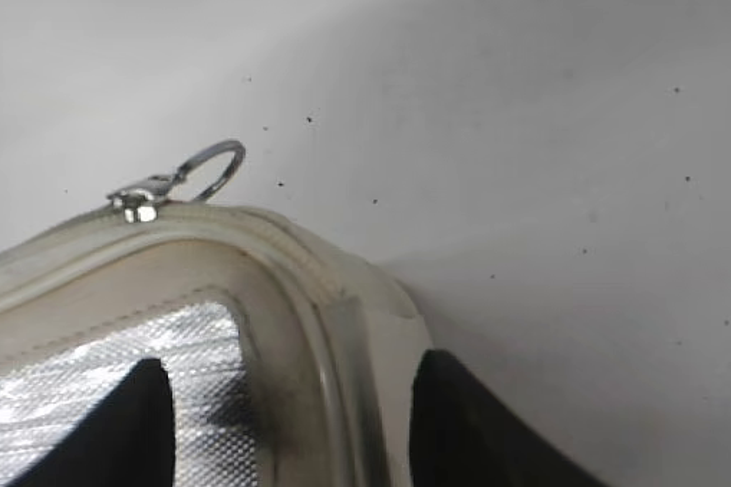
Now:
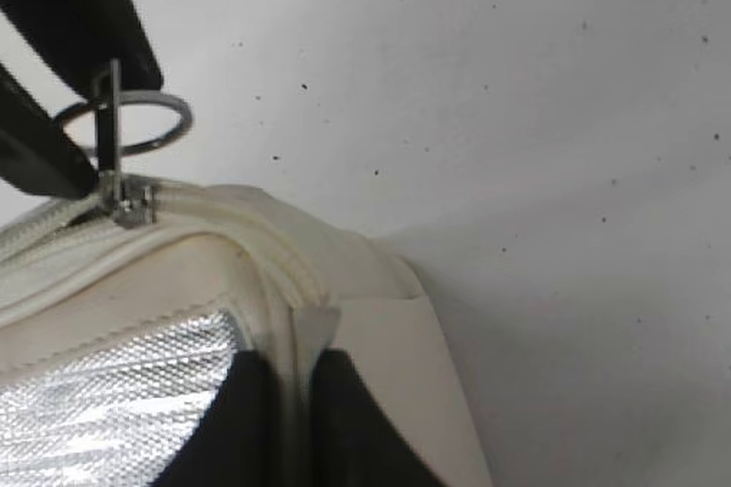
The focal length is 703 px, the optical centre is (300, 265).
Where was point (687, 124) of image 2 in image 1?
[660, 165]
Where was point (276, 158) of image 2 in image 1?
[281, 185]
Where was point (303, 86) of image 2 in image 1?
[308, 120]
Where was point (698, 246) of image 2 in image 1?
[670, 277]
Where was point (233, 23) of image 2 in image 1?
[243, 59]
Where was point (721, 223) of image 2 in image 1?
[691, 256]
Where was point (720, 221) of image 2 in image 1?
[689, 255]
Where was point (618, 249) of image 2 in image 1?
[597, 277]
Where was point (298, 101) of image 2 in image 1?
[302, 133]
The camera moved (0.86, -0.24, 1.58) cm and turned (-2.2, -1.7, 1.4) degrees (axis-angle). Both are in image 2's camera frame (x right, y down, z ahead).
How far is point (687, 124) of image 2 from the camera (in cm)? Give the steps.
Same point in image 1: (660, 165)
Lens distortion: small
With the camera's turn undone = (660, 165) rotated by (2.2, 1.7, -1.4) degrees = (686, 126)
Parallax in y = 126 - 124 = 2 px, too small to triangulate
Depth: about 21.4 cm
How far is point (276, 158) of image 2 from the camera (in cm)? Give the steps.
Same point in image 1: (281, 185)
Lens distortion: small
With the camera's turn undone = (281, 185) rotated by (2.2, 1.7, -1.4) degrees = (300, 158)
Parallax in x = 300 - 276 = 24 px
Pixels from centre = 300 - 300 = 0 px
Depth = (focal length * move right - pixels from centre * move ahead) / parallax = (703 * 0.86 - 0 * 1.58) / 24 = (604.58 - 0) / 24 = 604.58 / 24 = 25.2 cm
